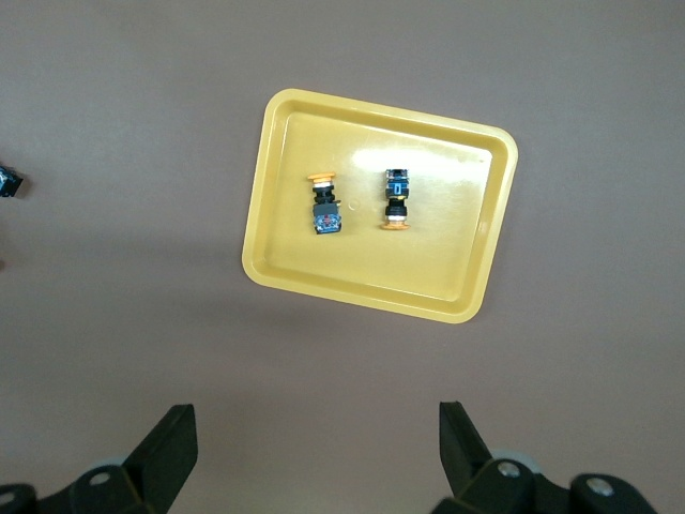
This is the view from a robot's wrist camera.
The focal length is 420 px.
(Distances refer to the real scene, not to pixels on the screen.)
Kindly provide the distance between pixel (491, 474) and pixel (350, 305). 49.5cm
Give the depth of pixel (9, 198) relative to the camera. 60.6cm
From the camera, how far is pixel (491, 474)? 10.2cm
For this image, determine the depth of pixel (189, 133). 57.7cm
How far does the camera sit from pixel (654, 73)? 52.8cm
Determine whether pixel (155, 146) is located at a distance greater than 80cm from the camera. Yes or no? No
